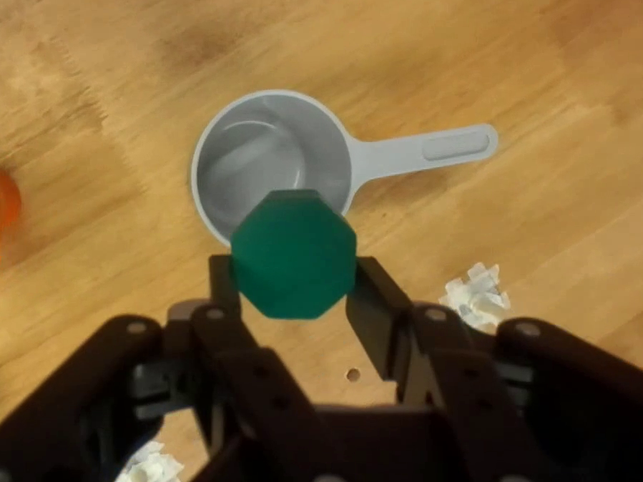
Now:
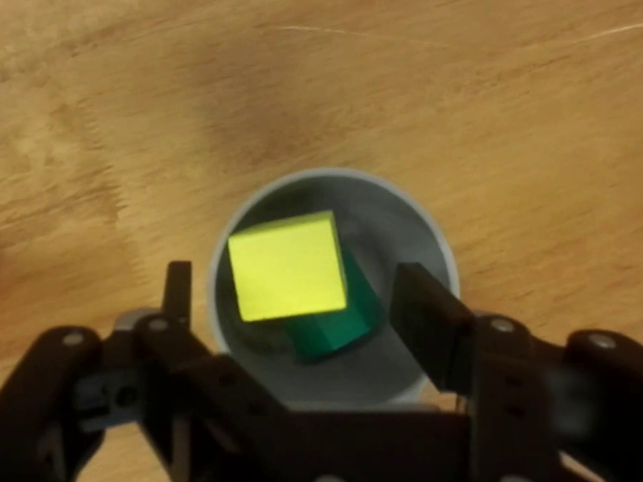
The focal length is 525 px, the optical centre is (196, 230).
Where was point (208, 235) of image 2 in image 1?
[173, 127]
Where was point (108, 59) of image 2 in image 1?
[67, 0]
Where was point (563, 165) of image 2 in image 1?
[415, 26]
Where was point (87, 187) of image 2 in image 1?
[74, 106]
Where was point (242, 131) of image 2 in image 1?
[183, 41]
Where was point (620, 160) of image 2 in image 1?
[453, 15]
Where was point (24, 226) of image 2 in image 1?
[32, 146]
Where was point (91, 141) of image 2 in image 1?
[69, 69]
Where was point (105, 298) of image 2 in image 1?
[107, 188]
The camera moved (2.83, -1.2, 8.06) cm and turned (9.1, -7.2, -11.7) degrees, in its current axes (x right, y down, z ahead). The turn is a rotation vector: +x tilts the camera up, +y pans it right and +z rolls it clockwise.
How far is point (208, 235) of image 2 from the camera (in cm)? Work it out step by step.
In image 1: (173, 127)
Lens distortion: small
With the camera's turn undone = (173, 127) rotated by (-9.1, 7.2, 11.7) degrees = (251, 215)
Shift in x = 251 - 208 = 43 px
Pixels from centre = 251 - 196 = 55 px
Depth = (focal length * move right - pixels from centre * move ahead) / shift = (525 * 2.83 - 55 * 8.06) / 43 = (1485.75 - 443.3) / 43 = 1042.45 / 43 = 24.2 cm
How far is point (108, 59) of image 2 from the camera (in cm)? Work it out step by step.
In image 1: (67, 0)
Lens distortion: small
With the camera's turn undone = (67, 0) rotated by (-9.1, 7.2, 11.7) degrees = (177, 83)
Shift in x = 177 - 108 = 69 px
Pixels from centre = 177 - 196 = -19 px
Depth = (focal length * move right - pixels from centre * move ahead) / shift = (525 * 2.83 - (-19) * 8.06) / 69 = (1485.75 - (-153.14)) / 69 = 1638.89 / 69 = 23.8 cm
